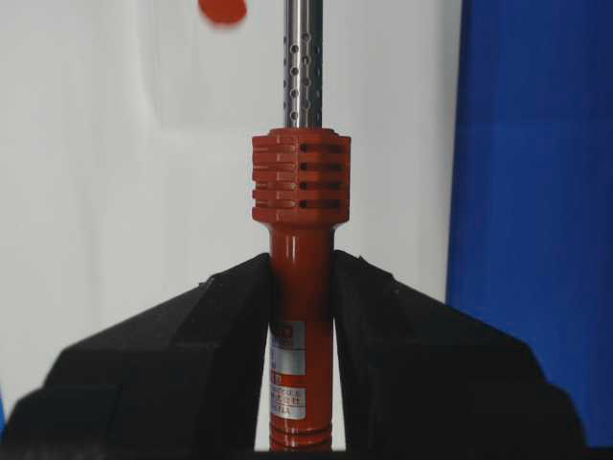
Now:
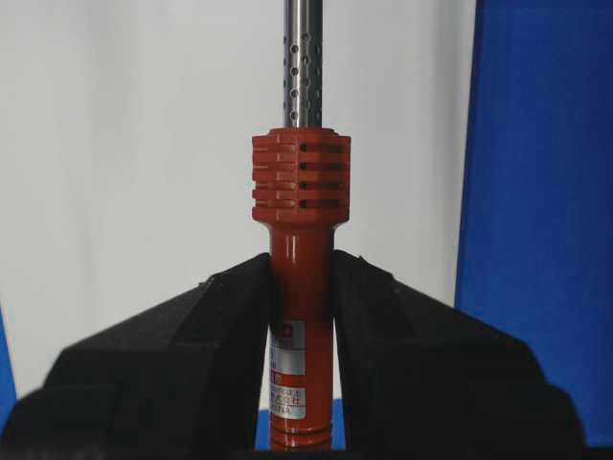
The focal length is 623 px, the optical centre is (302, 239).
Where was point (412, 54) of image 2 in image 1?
[400, 170]
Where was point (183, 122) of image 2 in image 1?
[183, 238]
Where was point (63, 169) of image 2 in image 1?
[69, 284]
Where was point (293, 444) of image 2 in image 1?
moved
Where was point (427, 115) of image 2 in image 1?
[415, 224]
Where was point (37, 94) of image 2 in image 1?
[46, 218]
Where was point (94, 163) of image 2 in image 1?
[98, 278]
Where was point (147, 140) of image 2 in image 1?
[148, 256]
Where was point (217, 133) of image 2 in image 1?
[216, 247]
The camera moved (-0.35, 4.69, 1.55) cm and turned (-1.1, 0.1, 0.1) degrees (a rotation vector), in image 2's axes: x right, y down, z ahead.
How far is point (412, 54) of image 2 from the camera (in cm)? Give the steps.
In image 1: (400, 170)
Lens distortion: small
Corrected for the turn = (400, 170) rotated by (1.1, -0.1, -0.1) degrees = (399, 158)
Parallax in y = 158 - 54 = 104 px
Pixels from centre = 158 - 239 = -81 px
Depth = (focal length * move down - pixels from centre * move ahead) / parallax = (623 * 4.69 - (-81) * 1.55) / 104 = (2921.87 - (-125.55)) / 104 = 3047.42 / 104 = 29.3 cm
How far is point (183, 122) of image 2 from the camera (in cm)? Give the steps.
In image 1: (183, 238)
Lens distortion: small
Corrected for the turn = (183, 238) rotated by (1.1, -0.1, -0.1) degrees = (182, 226)
Parallax in y = 226 - 122 = 104 px
Pixels from centre = 226 - 239 = -13 px
Depth = (focal length * move down - pixels from centre * move ahead) / parallax = (623 * 4.69 - (-13) * 1.55) / 104 = (2921.87 - (-20.15)) / 104 = 2942.02 / 104 = 28.3 cm
